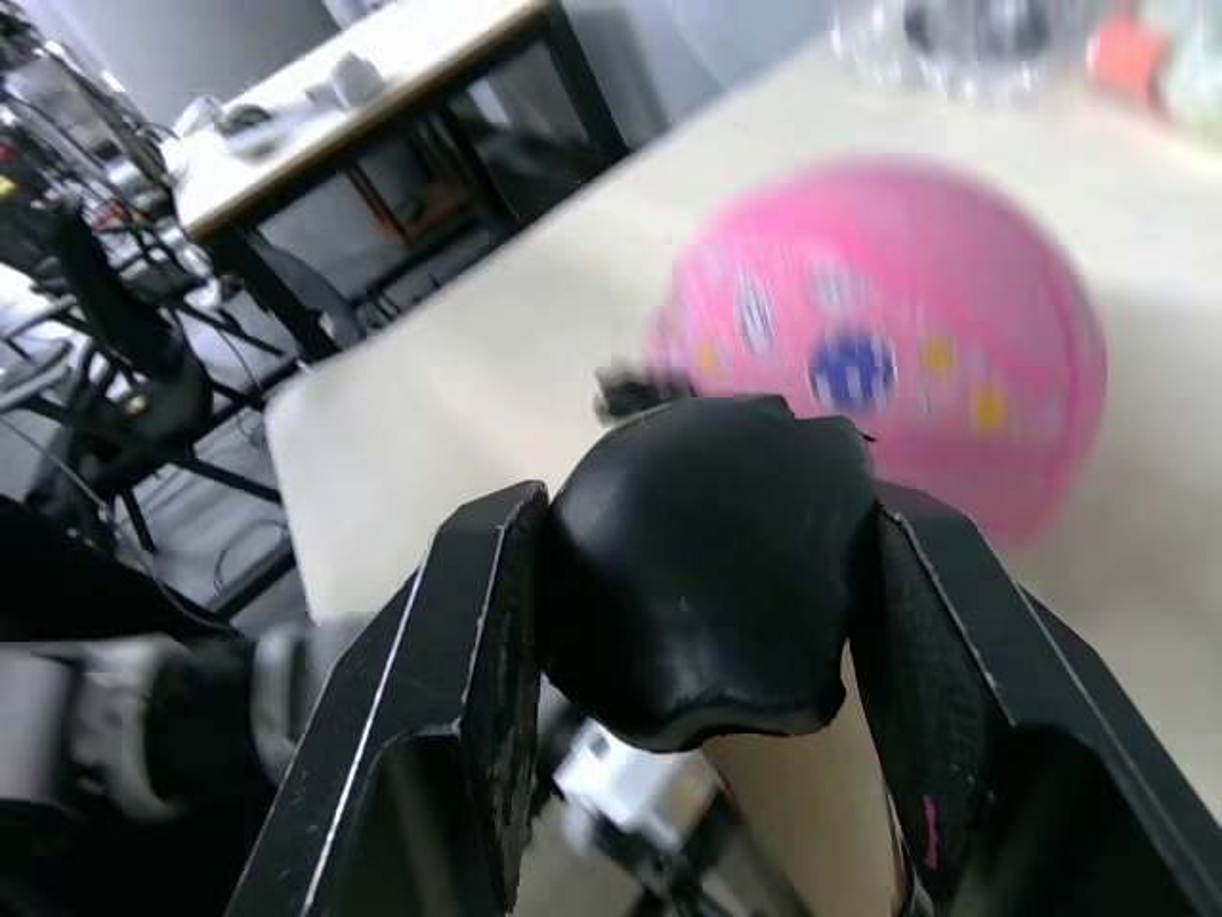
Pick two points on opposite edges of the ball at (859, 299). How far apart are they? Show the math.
Actual size: about 14.9 cm
Edges: (711, 224), (1099, 420)
Size in the image = sqrt((1099 - 711)^2 + (420 - 224)^2) = 435 px
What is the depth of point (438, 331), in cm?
69.2
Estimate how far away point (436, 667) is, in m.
0.063
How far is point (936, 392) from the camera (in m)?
0.224
